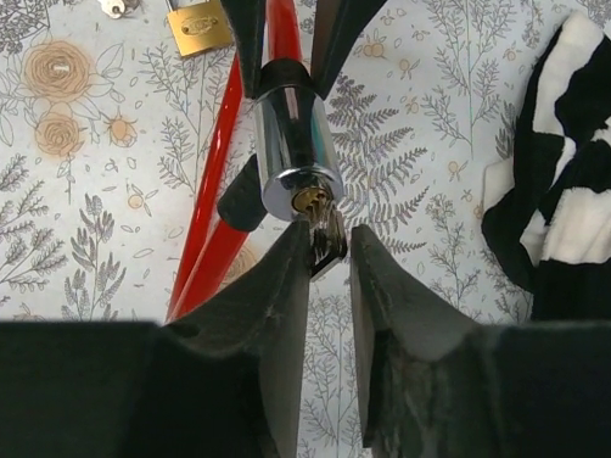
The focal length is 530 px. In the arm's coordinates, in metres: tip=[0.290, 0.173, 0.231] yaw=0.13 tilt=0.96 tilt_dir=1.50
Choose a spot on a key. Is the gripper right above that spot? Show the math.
Key: pixel (110, 1)
Going straight down, the gripper lands at: (329, 236)
Error right in the picture ≈ -0.089 m
Error up in the picture ≈ 0.144 m
Picture right, in the arm's axes = (cos(yaw), sin(yaw)) = (cos(0.13), sin(0.13)) = (0.992, 0.130)
Picture up, in the arm's axes = (-sin(yaw), cos(yaw)) = (-0.130, 0.992)
Move = error right * picture right + error up * picture up = -0.089 * (0.992, 0.130) + 0.144 * (-0.130, 0.992) = (-0.107, 0.131) m
Goal = tip + move = (0.290, 0.173) + (-0.107, 0.131) = (0.183, 0.304) m
Length of the move = sqrt((-0.107)^2 + 0.131^2) = 0.169 m
Lined up (within 0.02 m)? 0.169 >= 0.02, so no
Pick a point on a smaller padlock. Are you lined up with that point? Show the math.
Smaller padlock: pixel (200, 26)
Going straight down, the gripper lands at: (329, 236)
Error right in the picture ≈ -0.031 m
Error up in the picture ≈ 0.129 m
Picture right, in the arm's axes = (cos(yaw), sin(yaw)) = (cos(0.13), sin(0.13)) = (0.992, 0.130)
Picture up, in the arm's axes = (-sin(yaw), cos(yaw)) = (-0.130, 0.992)
Move = error right * picture right + error up * picture up = -0.031 * (0.992, 0.130) + 0.129 * (-0.130, 0.992) = (-0.048, 0.124) m
Goal = tip + move = (0.290, 0.173) + (-0.048, 0.124) = (0.242, 0.297) m
Length of the move = sqrt((-0.048)^2 + 0.124^2) = 0.133 m
Lined up (within 0.02 m)? 0.133 >= 0.02, so no
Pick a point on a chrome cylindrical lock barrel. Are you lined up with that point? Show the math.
Chrome cylindrical lock barrel: pixel (300, 174)
Going straight down, the gripper lands at: (329, 236)
Error right in the picture ≈ -0.008 m
Error up in the picture ≈ 0.017 m
Picture right, in the arm's axes = (cos(yaw), sin(yaw)) = (cos(0.13), sin(0.13)) = (0.992, 0.130)
Picture up, in the arm's axes = (-sin(yaw), cos(yaw)) = (-0.130, 0.992)
Move = error right * picture right + error up * picture up = -0.008 * (0.992, 0.130) + 0.017 * (-0.130, 0.992) = (-0.010, 0.016) m
Goal = tip + move = (0.290, 0.173) + (-0.010, 0.016) = (0.280, 0.189) m
Length of the move = sqrt((-0.010)^2 + 0.016^2) = 0.019 m
Lined up (within 0.02 m)? 0.019 < 0.02, so yes
